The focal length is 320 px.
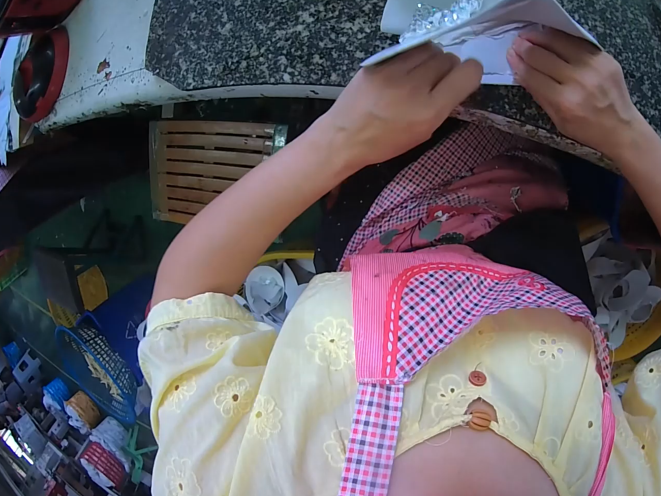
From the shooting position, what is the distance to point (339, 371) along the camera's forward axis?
0.599 ft

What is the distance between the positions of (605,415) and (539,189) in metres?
0.305

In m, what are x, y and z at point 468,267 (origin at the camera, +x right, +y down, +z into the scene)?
(0.108, 0.014, 0.234)

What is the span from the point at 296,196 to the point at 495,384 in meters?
0.192

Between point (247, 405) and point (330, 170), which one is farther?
point (330, 170)

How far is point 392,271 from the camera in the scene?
8.91 inches

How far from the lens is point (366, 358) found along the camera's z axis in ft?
0.587

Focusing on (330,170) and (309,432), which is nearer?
(309,432)

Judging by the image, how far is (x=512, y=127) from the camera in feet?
0.827

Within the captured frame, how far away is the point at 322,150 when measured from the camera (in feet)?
0.701

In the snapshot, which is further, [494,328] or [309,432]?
[494,328]

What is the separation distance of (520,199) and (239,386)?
0.367m

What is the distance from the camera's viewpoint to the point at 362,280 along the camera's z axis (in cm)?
22.0

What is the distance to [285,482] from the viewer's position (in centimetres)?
13.4

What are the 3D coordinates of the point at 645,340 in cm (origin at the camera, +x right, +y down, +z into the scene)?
(112.2, 29.7, 67.2)

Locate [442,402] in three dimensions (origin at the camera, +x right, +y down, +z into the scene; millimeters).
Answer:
(69, 97, 173)

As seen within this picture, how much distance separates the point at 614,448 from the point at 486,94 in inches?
11.28

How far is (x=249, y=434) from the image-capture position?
14.9 cm

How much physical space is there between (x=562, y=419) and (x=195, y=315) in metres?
0.266

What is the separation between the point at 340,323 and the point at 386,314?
3.1cm

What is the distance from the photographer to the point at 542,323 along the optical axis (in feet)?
0.576
